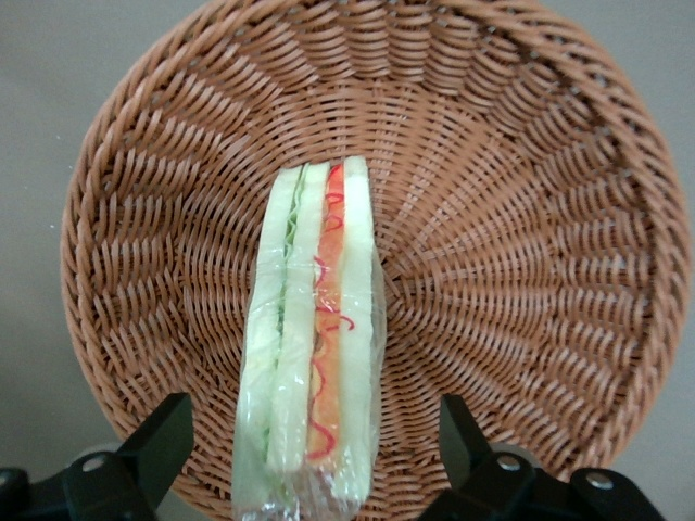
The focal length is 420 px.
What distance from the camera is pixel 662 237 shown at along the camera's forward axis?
180 mm

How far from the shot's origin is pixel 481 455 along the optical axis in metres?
0.112

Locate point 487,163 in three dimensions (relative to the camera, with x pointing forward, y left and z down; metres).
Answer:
(0.219, -0.071, -0.054)

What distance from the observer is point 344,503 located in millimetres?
139

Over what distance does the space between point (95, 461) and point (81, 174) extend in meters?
0.139

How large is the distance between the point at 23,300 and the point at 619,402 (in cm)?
34.6

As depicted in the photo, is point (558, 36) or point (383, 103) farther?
point (383, 103)

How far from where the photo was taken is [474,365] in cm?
24.5

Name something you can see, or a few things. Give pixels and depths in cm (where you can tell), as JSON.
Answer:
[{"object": "reddish-brown wicker basket", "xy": [521, 216], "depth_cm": 22.4}, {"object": "clear-wrapped sandwich", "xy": [315, 358]}]

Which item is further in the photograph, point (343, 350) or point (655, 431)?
point (655, 431)

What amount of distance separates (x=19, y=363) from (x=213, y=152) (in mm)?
197

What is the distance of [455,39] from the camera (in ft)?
0.600

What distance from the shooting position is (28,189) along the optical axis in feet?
0.817

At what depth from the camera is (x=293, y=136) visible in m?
0.221

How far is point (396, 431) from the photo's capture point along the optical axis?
26.0cm

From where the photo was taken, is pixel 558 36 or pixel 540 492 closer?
pixel 540 492

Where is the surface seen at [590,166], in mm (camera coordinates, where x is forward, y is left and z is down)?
(196, -112, -47)

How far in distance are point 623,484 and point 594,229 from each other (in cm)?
14.5
